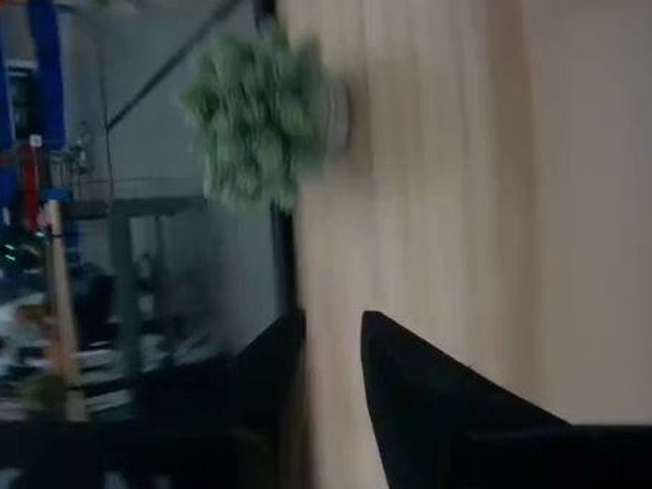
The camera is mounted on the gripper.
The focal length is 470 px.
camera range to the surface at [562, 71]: 10.9 inches
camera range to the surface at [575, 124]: 10.7 inches
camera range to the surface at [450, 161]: 13.3 inches
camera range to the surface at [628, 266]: 9.8 inches
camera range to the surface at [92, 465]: 1.3 inches
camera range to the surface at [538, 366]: 11.1 inches
